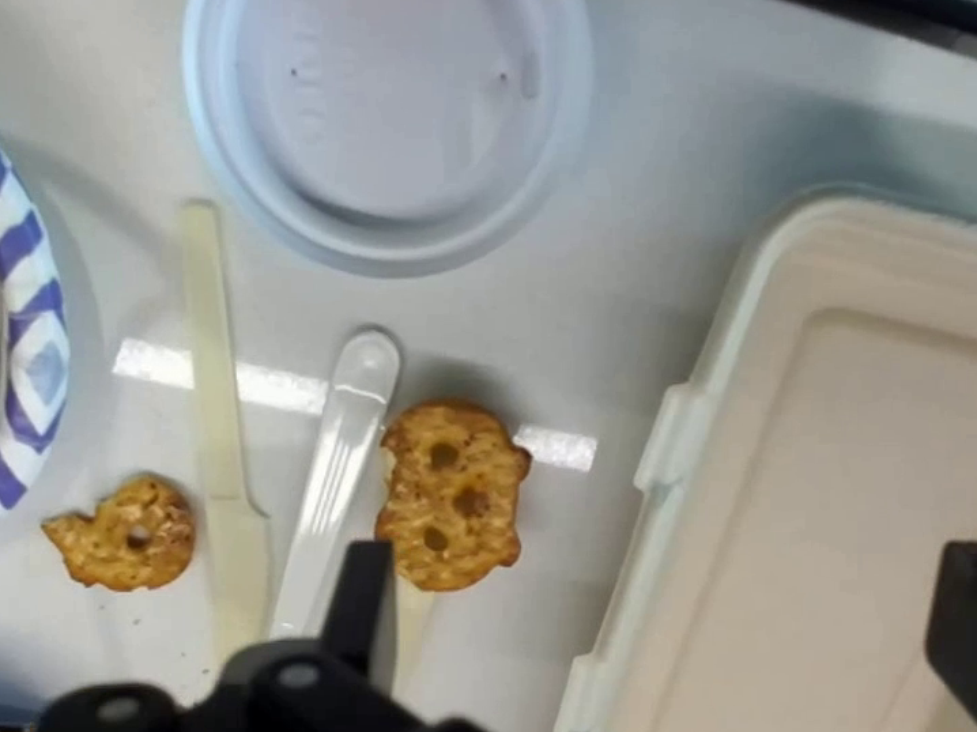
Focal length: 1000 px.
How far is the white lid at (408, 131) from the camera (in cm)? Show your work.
Actual span ≈ 9.3 cm
Opposite edges: (197, 131), (585, 131)
Apparent span = 585 - 197 = 388 px
Depth = focal length × actual span / apparent span = 1000 × 9.3 / 388 = 24.0 cm
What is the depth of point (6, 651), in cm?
30.5
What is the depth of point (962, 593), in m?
0.151
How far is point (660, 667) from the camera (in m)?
0.323
